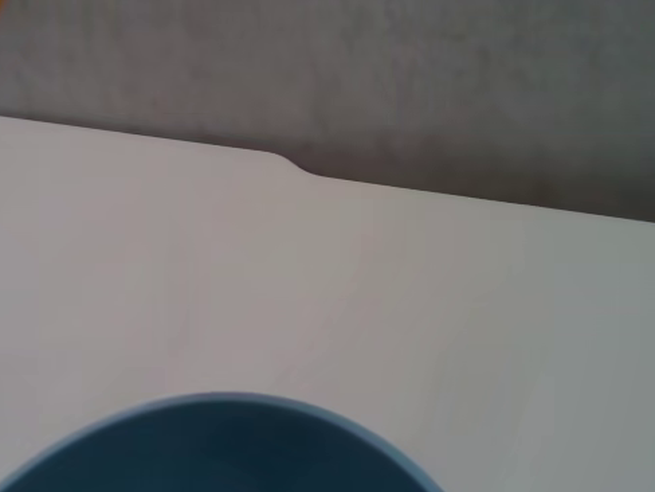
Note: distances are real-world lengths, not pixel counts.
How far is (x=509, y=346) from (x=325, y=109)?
245mm

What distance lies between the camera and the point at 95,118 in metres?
0.693

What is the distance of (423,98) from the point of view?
0.545 metres

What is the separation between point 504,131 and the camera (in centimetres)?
53.3

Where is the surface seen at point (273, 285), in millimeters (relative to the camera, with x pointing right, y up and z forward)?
(-32, -23, 473)

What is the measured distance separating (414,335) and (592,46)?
201 mm

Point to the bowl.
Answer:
(218,484)

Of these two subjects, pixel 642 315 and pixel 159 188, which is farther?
pixel 159 188

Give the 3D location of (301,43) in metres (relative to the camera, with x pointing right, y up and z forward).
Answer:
(-0.018, 0.139, 0.559)

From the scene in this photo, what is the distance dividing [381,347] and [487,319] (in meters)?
0.059

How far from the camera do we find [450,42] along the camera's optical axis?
0.513 m

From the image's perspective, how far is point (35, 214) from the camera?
0.570 m

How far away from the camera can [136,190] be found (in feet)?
1.913

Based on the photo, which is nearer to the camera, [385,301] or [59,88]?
[385,301]

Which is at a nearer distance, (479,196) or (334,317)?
(334,317)

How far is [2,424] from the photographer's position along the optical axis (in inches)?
15.85

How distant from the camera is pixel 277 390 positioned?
1.320ft

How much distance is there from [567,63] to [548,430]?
23.1 centimetres
